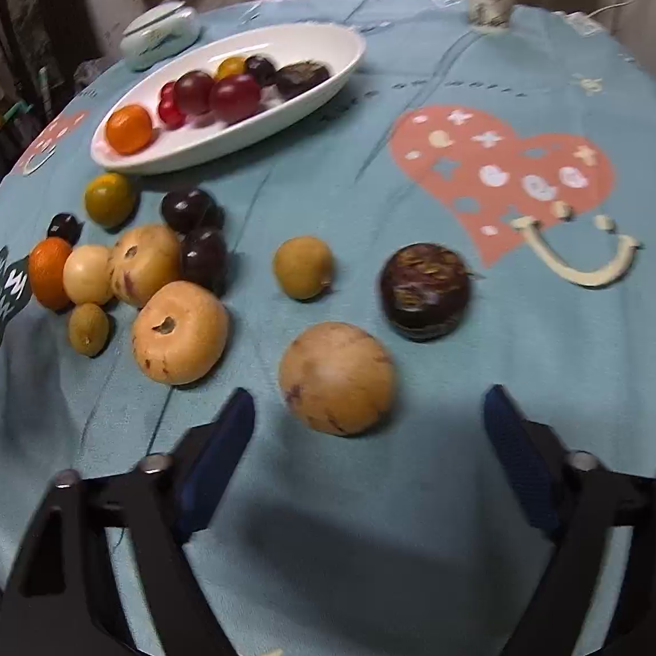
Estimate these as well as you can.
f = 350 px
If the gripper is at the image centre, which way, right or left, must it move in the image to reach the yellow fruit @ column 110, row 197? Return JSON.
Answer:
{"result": "left"}
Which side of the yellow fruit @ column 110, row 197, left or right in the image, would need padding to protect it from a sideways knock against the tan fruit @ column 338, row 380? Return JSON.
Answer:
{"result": "right"}
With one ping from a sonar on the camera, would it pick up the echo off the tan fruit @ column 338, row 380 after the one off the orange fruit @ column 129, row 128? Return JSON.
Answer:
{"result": "no"}
